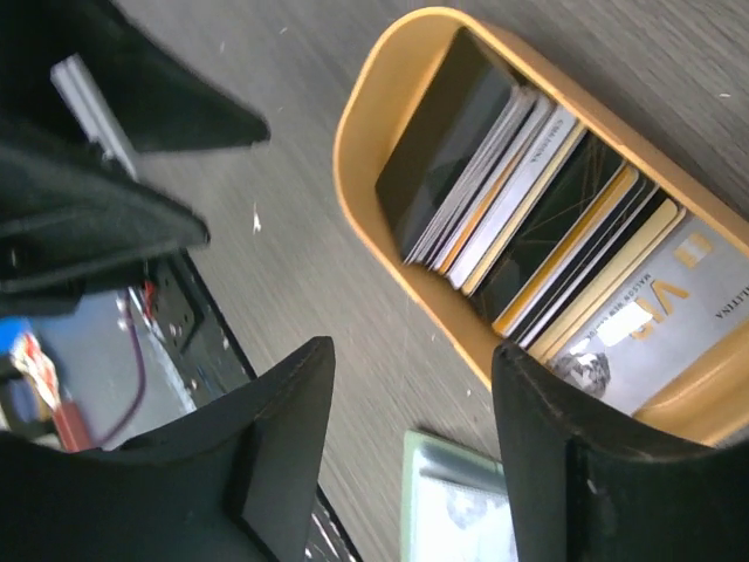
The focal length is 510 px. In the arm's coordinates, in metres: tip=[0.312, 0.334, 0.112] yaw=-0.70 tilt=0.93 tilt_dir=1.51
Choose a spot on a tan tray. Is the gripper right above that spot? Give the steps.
Tan tray: at (723, 391)
Going straight down, the gripper lands at: (521, 307)
Error right in the picture ≈ 0.071 m
Error up in the picture ≈ -0.022 m
Picture right, in the arm's axes = (cos(yaw), sin(yaw)) = (cos(-0.70), sin(-0.70)) = (0.765, -0.644)
Picture up, in the arm's axes = (-sin(yaw), cos(yaw)) = (0.644, 0.765)
Move = error right × picture right + error up × picture up = 0.071 × (0.765, -0.644) + (-0.022) × (0.644, 0.765) = (0.040, -0.063) m
Goal = tip + move = (0.312, 0.334) + (0.040, -0.063) = (0.352, 0.271) m
Distance to move = √(0.040² + (-0.063)²) = 0.075 m
Lined up (within 0.02 m)? 0.075 ≥ 0.02, so no
